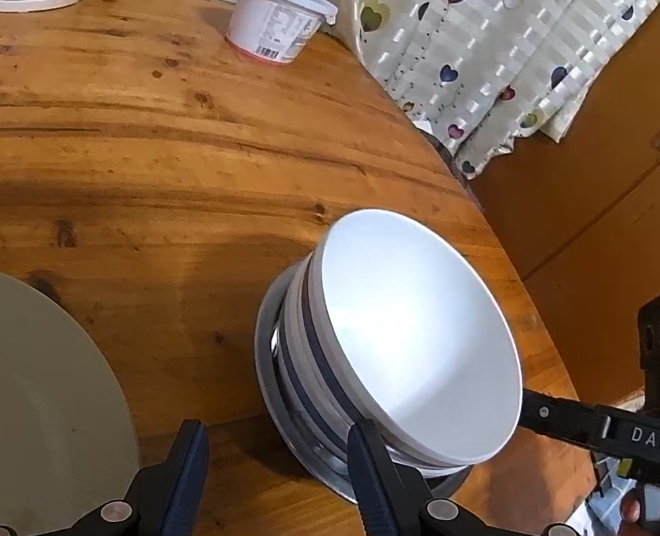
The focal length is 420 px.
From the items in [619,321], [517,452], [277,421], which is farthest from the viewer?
[619,321]

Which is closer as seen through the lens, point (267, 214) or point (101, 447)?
point (101, 447)

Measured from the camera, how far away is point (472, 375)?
0.179 m

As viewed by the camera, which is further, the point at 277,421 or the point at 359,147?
the point at 359,147

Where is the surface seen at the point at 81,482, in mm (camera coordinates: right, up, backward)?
(-76, -65, -99)

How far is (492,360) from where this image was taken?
18.5 cm

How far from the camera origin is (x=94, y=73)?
271 mm

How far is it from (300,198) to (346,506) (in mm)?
205

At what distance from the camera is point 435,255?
0.647 feet

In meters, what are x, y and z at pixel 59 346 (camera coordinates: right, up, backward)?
(-0.092, -0.025, -0.119)

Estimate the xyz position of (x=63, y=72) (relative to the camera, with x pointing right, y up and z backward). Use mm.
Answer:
(-201, 166, -255)

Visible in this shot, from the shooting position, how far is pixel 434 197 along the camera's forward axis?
0.427 meters

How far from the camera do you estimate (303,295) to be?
14.4cm

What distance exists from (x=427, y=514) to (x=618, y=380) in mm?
1059

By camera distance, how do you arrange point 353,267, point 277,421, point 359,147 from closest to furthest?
point 277,421
point 353,267
point 359,147

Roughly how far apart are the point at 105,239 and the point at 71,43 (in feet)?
0.802

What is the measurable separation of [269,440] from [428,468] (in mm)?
76

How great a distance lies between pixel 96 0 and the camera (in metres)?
0.366

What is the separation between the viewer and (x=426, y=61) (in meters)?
0.886

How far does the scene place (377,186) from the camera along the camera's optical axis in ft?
1.222

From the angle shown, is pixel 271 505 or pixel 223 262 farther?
pixel 223 262

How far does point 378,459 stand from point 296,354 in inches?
2.12

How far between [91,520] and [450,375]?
156mm
